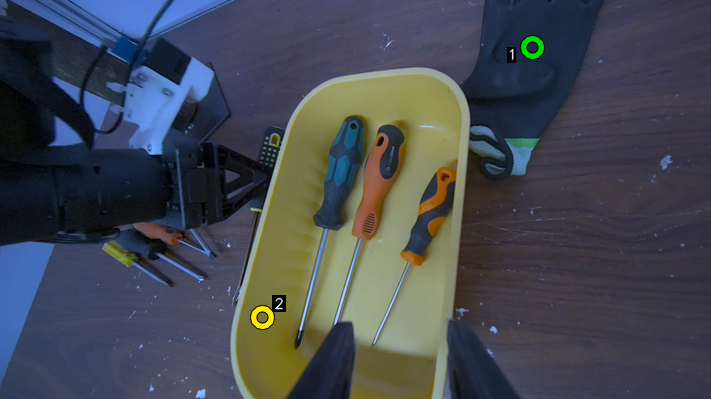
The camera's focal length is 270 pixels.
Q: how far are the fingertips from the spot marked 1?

9.9 inches

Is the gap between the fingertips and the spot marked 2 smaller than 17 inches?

Yep

